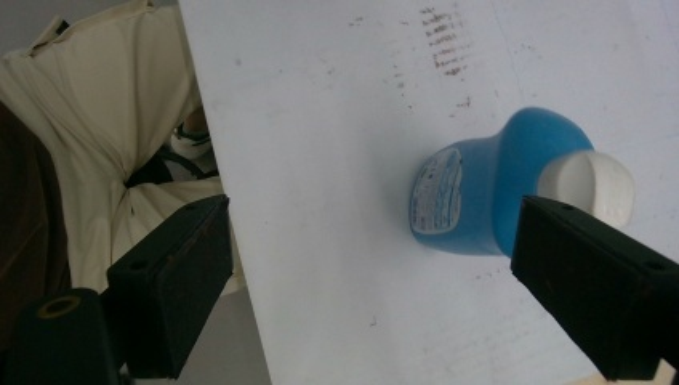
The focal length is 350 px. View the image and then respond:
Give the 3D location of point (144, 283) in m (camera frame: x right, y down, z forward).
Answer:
(-0.034, 0.016, 0.061)

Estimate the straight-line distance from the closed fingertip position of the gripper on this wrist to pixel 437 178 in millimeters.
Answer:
165

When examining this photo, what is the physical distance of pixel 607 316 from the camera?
0.068m

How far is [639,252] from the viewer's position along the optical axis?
67 mm

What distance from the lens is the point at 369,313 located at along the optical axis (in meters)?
0.314

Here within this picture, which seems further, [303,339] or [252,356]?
[252,356]

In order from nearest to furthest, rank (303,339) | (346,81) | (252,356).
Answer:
(303,339) < (346,81) < (252,356)

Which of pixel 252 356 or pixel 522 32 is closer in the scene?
pixel 522 32

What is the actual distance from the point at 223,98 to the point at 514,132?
9.92 inches

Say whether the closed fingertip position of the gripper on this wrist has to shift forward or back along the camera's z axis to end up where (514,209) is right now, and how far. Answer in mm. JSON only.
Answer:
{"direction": "forward", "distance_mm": 52}

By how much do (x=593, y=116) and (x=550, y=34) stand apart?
0.093 metres

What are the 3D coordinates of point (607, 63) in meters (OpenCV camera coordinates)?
(0.274, -0.131, 0.353)

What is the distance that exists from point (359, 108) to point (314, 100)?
0.141 ft

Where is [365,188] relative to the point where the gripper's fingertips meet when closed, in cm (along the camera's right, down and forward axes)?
(1.6, -1.0, 21.2)

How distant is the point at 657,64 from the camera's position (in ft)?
1.169

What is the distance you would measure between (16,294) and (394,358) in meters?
0.339

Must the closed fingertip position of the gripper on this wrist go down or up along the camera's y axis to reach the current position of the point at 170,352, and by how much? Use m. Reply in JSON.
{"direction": "down", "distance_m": 0.024}

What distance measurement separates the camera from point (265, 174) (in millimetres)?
319

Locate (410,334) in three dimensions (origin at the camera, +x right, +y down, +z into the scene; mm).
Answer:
(65, 129, 315)

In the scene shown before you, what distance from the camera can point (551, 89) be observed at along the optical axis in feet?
1.134

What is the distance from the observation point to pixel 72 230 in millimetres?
376

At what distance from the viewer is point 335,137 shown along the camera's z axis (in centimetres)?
32.7

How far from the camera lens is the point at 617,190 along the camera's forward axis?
129 millimetres

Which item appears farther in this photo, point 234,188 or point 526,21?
point 526,21

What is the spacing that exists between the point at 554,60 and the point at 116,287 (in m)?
0.413

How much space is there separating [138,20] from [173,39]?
0.148 feet

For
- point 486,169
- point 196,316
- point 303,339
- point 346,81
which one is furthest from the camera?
point 346,81
